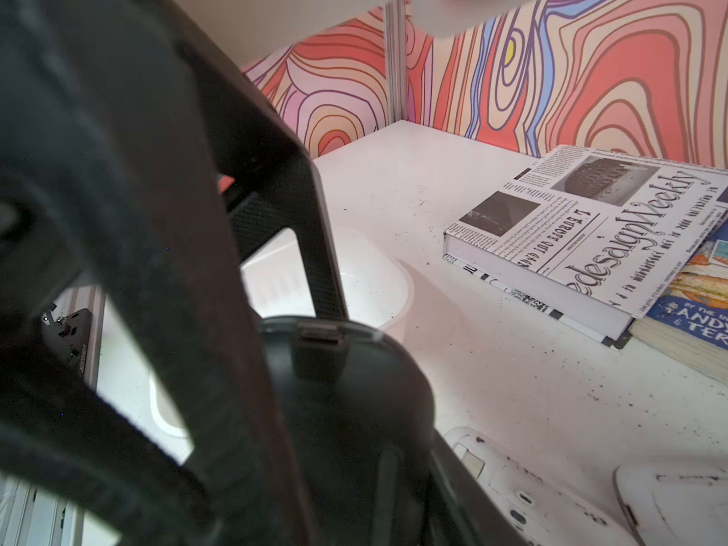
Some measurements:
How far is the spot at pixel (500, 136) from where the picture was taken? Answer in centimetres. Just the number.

62.3

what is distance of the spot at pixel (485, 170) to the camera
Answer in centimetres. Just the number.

54.3

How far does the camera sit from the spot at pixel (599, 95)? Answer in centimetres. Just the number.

48.0

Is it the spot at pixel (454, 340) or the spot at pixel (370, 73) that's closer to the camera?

spot at pixel (454, 340)

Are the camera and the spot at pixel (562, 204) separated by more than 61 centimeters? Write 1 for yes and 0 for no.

0

